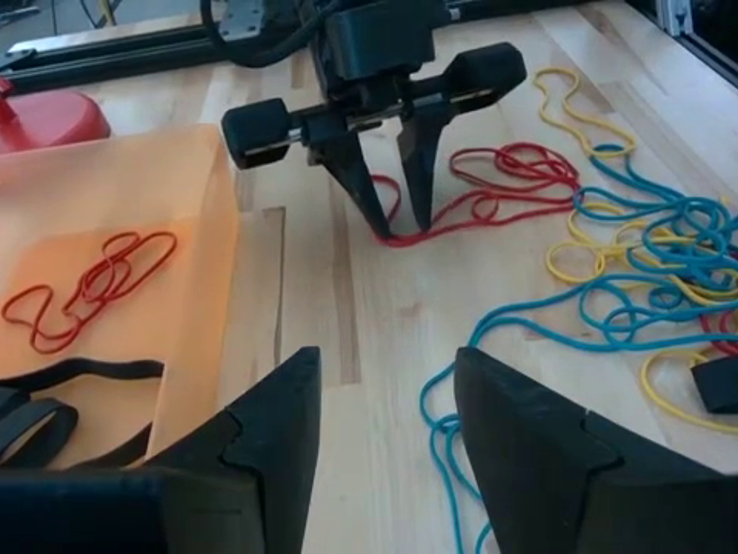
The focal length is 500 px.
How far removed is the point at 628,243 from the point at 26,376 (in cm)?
34.9

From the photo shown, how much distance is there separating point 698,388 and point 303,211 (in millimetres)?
251

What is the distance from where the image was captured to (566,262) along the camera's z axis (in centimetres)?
29.6

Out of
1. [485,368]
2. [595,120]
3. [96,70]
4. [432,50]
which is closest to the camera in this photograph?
[485,368]

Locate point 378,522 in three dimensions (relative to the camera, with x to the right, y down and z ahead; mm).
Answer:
(4, 102, 207)

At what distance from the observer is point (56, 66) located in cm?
55.6

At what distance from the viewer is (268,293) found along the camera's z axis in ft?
0.994

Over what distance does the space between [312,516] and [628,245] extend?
23.1cm

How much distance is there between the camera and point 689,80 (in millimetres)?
419

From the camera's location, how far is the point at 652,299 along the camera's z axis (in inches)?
10.65

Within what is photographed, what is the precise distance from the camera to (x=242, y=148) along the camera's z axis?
27.9 centimetres

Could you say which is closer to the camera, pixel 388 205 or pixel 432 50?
pixel 432 50

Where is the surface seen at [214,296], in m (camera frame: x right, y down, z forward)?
(-0.087, 0.011, 0.277)

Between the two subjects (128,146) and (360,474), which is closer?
(360,474)

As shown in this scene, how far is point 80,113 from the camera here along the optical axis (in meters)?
0.442

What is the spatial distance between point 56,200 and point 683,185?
43.1cm

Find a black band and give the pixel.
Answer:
[17, 416]

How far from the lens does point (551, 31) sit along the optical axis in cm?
50.9
